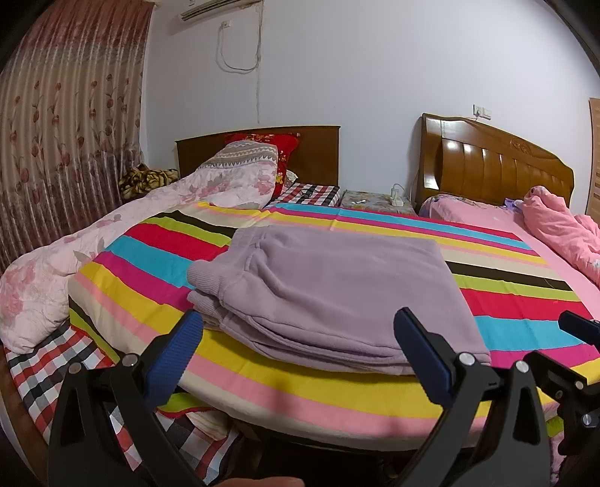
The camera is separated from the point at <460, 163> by 49.1 inches.
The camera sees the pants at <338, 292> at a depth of 9.3 inches.
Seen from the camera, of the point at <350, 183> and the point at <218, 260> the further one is the point at <350, 183>.
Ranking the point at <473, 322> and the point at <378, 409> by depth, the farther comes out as the point at <473, 322>.
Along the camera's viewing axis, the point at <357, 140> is 60.5 inches out.
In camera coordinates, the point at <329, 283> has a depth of 9.8 inches.
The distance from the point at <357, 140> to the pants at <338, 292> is 62.6 inches.
